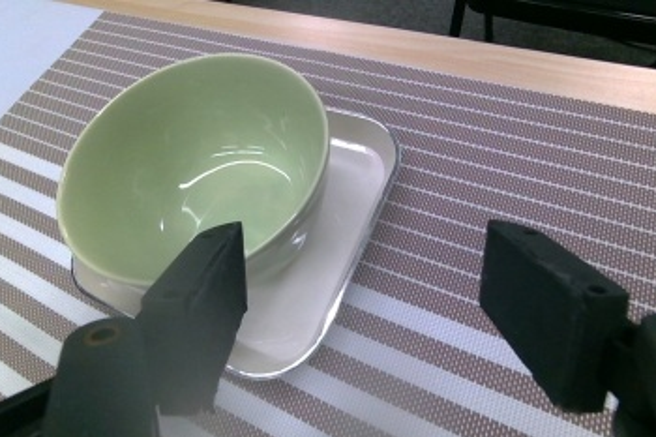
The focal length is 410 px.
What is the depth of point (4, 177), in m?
0.284
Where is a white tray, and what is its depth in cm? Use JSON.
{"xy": [293, 299], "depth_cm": 20.5}
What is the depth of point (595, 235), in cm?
19.8
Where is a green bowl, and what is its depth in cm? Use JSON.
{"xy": [199, 154], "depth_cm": 22.9}
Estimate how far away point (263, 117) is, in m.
0.214
